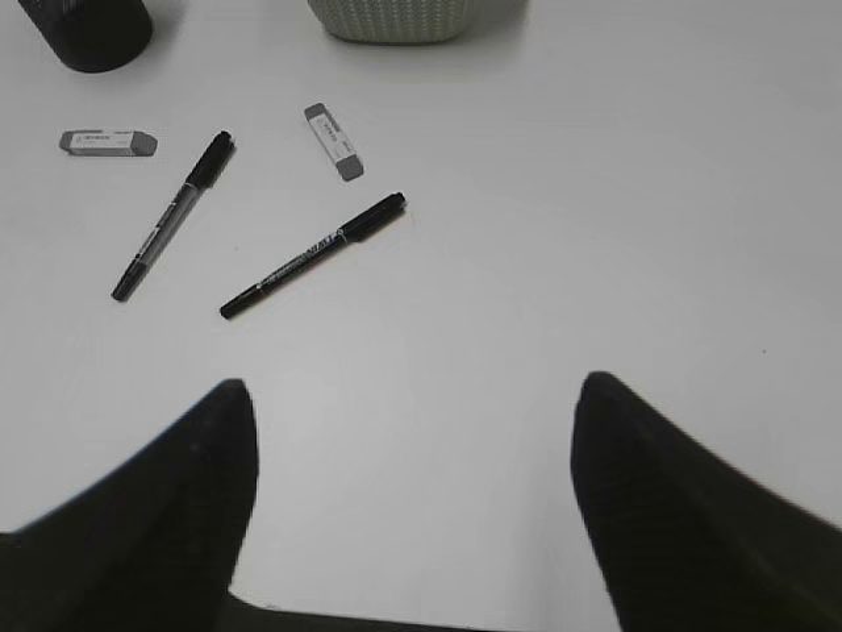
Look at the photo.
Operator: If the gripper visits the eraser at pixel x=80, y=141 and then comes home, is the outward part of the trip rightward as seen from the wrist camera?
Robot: no
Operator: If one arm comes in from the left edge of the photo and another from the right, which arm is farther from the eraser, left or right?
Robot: right
